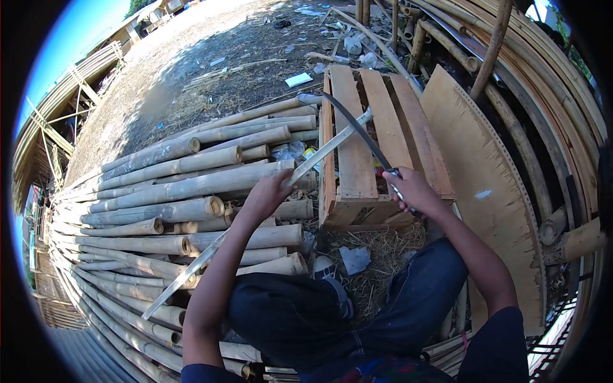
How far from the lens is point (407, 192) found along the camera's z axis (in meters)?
0.343

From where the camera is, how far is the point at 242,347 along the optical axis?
0.400m

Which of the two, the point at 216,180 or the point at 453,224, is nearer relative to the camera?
the point at 453,224

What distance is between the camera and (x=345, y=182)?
0.440 meters

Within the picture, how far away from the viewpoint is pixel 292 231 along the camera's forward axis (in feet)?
1.999

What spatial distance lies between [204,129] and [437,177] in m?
1.200

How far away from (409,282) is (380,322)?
0.142 m

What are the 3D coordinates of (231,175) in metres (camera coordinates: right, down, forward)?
(-0.283, -0.043, 0.637)

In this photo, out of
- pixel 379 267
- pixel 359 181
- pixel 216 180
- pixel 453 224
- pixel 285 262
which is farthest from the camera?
pixel 379 267

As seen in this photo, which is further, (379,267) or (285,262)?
(379,267)

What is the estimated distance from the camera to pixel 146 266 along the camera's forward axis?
0.477 metres

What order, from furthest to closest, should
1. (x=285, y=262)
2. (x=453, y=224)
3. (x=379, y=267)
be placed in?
(x=379, y=267), (x=285, y=262), (x=453, y=224)

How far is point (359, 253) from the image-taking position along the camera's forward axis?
697mm

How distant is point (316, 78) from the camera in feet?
4.160

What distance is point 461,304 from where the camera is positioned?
0.558 m

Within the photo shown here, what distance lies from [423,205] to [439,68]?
81.1 cm

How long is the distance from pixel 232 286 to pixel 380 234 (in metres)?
0.577

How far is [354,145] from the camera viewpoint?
19.16 inches

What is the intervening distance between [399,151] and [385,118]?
0.125m

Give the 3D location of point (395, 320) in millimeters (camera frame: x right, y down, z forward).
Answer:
(189, 306, 349)

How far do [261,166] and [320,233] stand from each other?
14.91 inches

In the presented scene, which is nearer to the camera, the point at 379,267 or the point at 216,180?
the point at 216,180

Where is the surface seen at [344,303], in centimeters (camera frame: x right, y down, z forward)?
(9.8, 36.4, 53.9)
